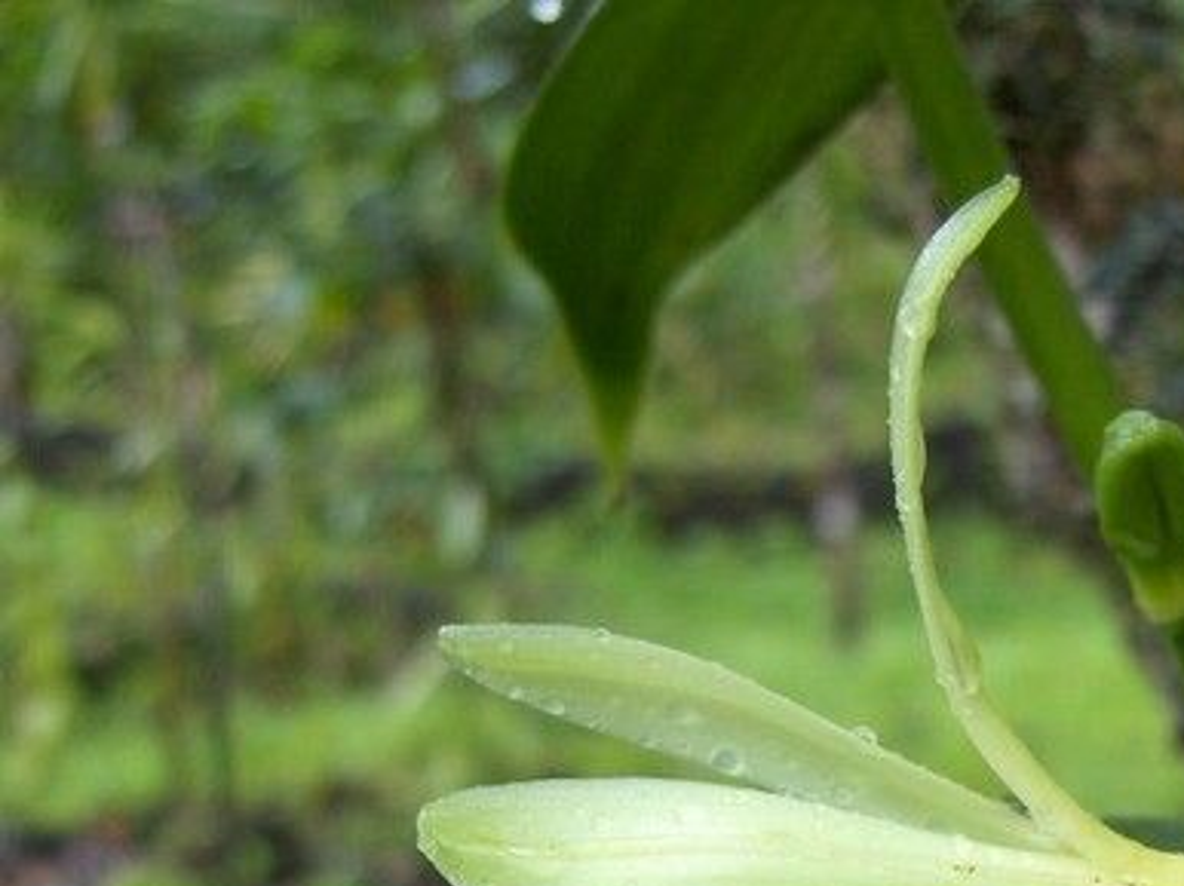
Judging by eye, the vanilla orchid flower at (789, 863) is 9.2 in from the camera.
